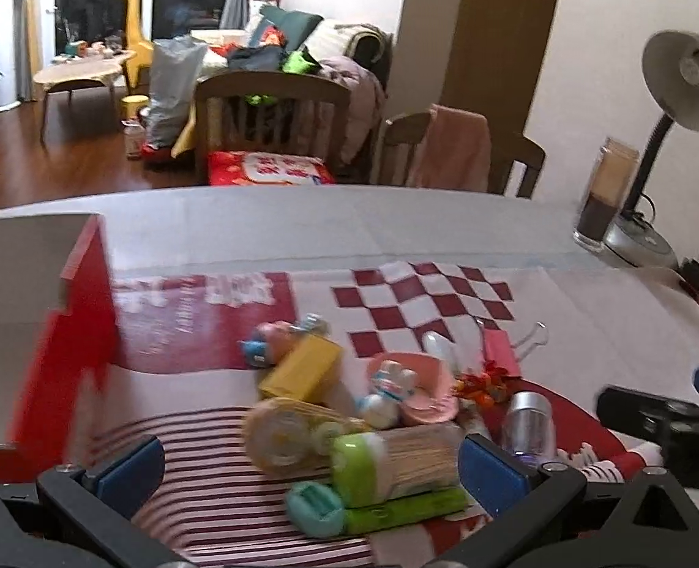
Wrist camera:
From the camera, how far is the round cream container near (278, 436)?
around 0.264m
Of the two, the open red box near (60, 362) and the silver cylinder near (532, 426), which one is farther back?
the silver cylinder
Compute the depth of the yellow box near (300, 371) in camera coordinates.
around 0.309m
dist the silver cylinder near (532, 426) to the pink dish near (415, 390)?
around 0.091m
